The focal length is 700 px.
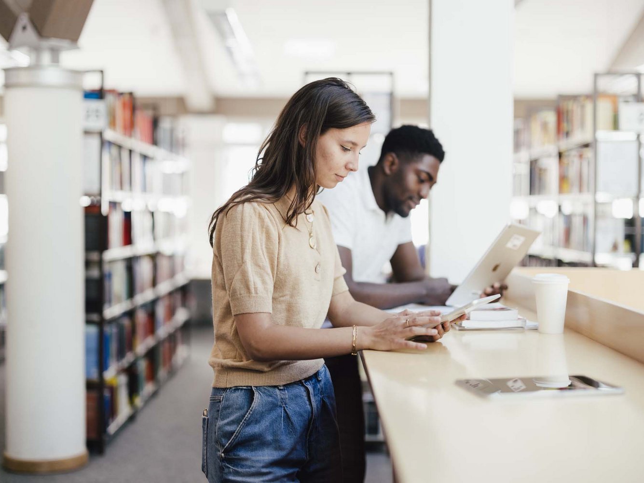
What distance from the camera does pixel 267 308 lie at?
1.29 m

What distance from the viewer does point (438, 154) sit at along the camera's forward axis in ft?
7.68

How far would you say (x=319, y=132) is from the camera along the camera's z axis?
141 cm

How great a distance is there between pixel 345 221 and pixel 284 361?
2.56 ft

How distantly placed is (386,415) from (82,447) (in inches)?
111

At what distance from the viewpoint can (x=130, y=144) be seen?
4403 millimetres

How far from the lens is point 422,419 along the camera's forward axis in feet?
3.33

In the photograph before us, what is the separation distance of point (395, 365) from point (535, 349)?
15.1 inches

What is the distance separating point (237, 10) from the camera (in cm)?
732

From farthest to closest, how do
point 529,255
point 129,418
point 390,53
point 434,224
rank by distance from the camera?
point 390,53 → point 529,255 → point 129,418 → point 434,224

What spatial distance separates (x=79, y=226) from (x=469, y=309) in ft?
7.63

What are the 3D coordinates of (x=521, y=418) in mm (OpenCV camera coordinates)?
(293, 260, 1023)

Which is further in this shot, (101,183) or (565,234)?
(565,234)

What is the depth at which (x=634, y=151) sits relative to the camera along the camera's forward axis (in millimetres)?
4528

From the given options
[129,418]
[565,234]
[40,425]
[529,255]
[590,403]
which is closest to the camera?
[590,403]

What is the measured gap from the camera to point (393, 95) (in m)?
4.04

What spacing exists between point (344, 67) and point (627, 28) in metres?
3.28

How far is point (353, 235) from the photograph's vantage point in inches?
85.9

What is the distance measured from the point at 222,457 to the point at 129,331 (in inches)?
121

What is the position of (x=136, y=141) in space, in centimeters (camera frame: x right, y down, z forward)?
(-122, -66, 460)

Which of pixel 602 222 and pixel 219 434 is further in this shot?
pixel 602 222

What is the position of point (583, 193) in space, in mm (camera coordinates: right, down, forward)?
(1840, -335, 4881)

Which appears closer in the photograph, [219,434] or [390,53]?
[219,434]
